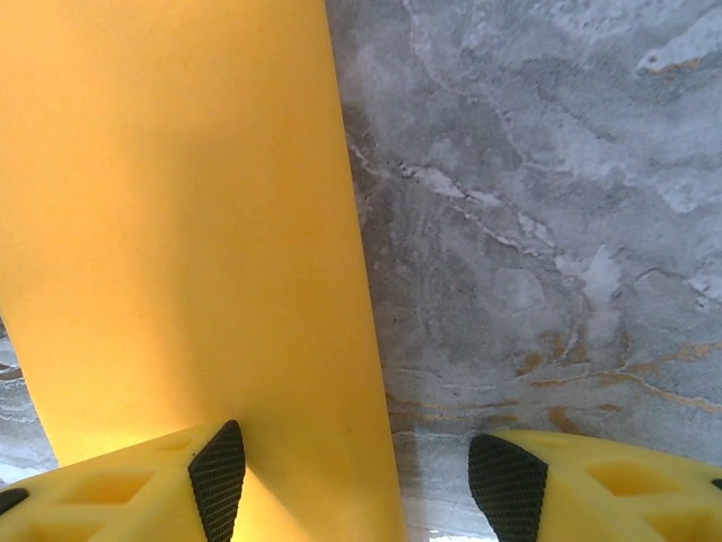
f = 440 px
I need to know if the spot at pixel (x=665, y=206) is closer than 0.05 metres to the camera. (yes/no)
no
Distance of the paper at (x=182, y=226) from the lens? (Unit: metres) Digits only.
0.082
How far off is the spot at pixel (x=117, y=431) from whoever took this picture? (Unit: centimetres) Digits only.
10.3
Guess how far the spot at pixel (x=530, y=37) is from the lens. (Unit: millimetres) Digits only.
66
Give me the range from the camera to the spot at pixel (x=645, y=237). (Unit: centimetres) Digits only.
7.1
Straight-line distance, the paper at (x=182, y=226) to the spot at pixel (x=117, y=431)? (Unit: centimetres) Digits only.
5.6
